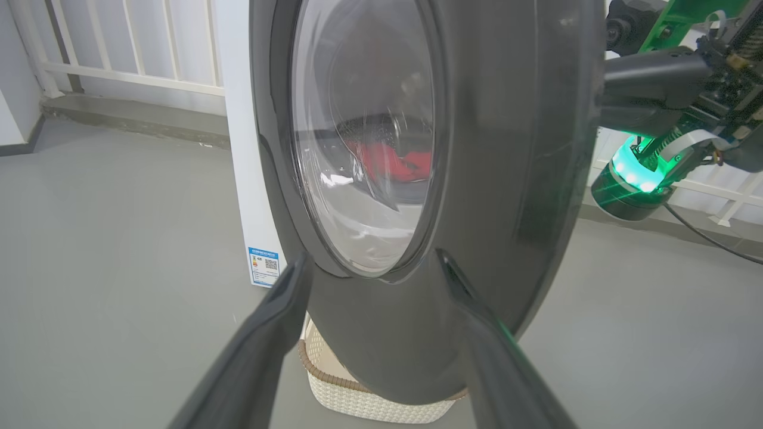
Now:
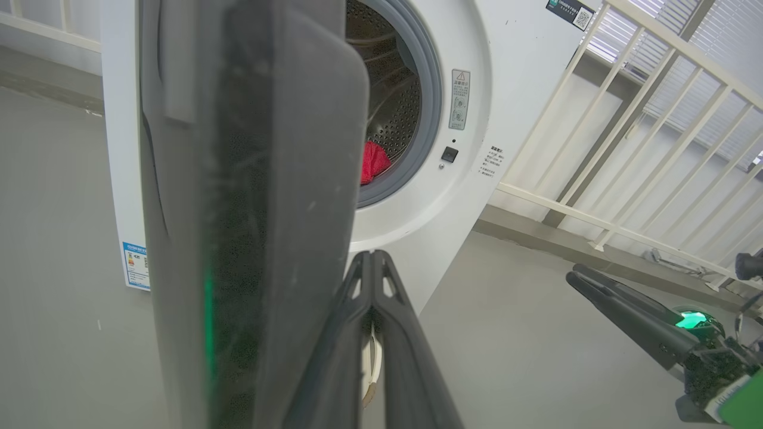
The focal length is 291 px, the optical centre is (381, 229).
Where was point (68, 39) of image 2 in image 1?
[179, 86]
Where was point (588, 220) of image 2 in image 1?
[707, 190]
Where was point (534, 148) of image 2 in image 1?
hidden
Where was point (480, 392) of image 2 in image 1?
[590, 385]
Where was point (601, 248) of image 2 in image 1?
[726, 222]
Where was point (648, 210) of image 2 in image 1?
out of view
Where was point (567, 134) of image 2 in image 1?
hidden
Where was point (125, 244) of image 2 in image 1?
[250, 249]
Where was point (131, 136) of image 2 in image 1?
[253, 157]
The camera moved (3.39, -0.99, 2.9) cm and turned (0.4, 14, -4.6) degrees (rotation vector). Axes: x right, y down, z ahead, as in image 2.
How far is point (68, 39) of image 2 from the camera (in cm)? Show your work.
Same point in image 1: (179, 86)
Lens distortion: too large to triangulate
Depth: about 101.9 cm
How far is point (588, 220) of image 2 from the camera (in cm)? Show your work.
Same point in image 1: (707, 190)
Lens distortion: too large to triangulate
Depth: about 160.3 cm
